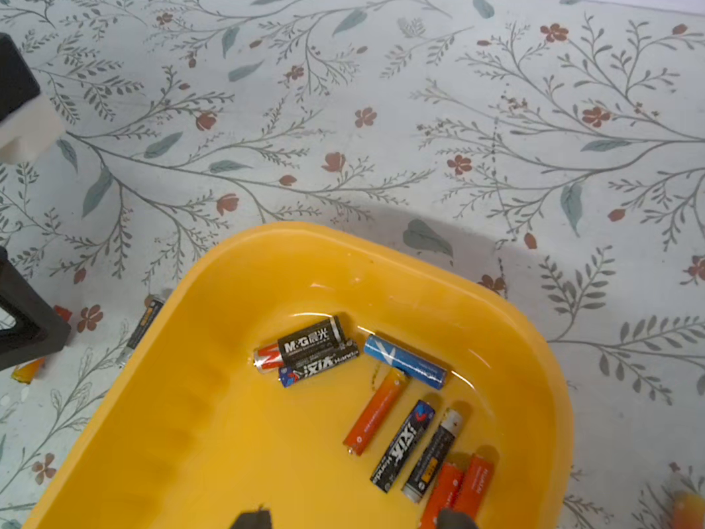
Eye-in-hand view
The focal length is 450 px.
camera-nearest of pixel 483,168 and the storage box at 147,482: the storage box at 147,482
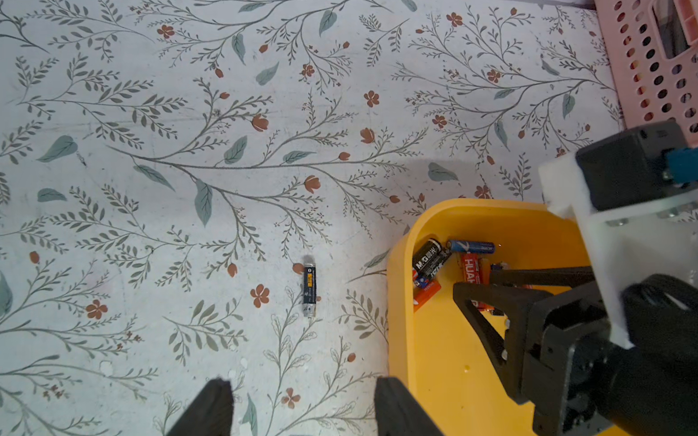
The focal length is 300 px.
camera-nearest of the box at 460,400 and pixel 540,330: pixel 540,330
